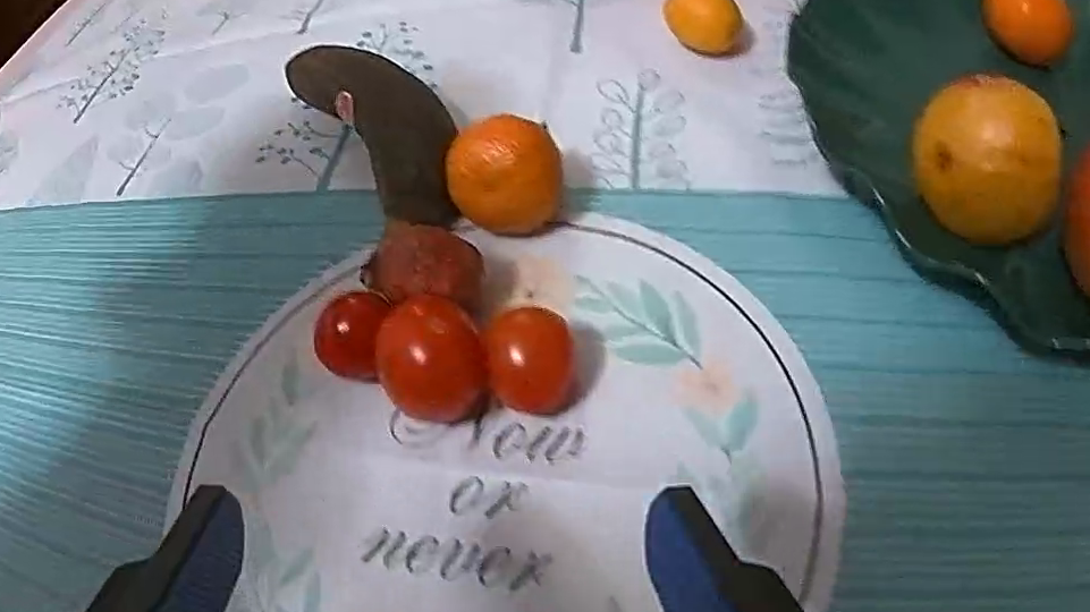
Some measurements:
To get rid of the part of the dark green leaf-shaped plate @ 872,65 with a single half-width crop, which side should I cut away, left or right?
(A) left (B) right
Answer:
B
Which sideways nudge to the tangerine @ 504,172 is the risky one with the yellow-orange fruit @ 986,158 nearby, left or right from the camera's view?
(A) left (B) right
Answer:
B
